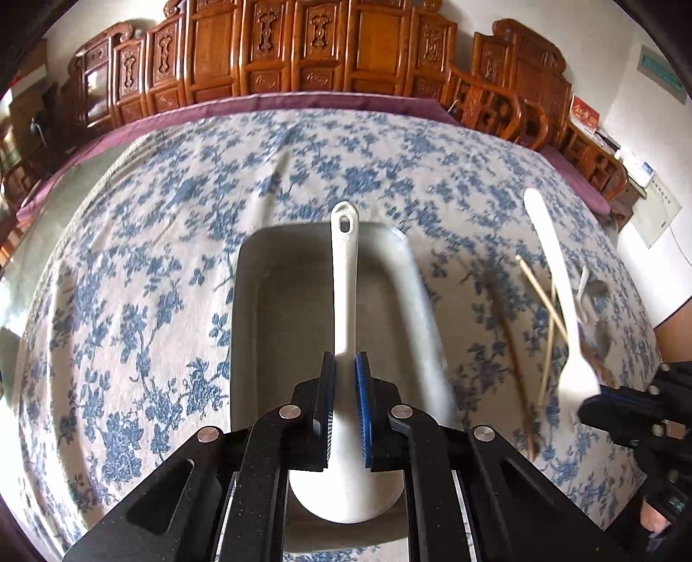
- Checking: how far is the grey rectangular metal tray at x=276, y=303 from my camera right now (mm)?
- 210 millimetres from the camera.
- Determine whether the white plastic rice paddle at x=344, y=303 is positioned at a distance of less than 50 millimetres from the camera. Yes or no?
- No
- Of the two, the spot at x=158, y=231 and the spot at x=173, y=325, which one is farther back?
- That's the spot at x=158, y=231.
- The spot at x=339, y=352 or the spot at x=392, y=423, which one's closer?
- That would be the spot at x=392, y=423.
- At what distance from the camera does the spot at x=548, y=387 appear (mm)?
- Depth: 190 millimetres.
- Quick check: how far is the white plastic rice paddle at x=344, y=303 from the grey rectangular metal tray at x=276, y=303 (mm)?
- Approximately 97 millimetres.
- Estimate the camera's range to the spot at x=405, y=349. I need it in mm.
- Roughly 201 millimetres from the viewpoint.
- Distance between the spot at x=339, y=352 and the spot at x=548, y=387 please
I need it in mm.
- 220 millimetres
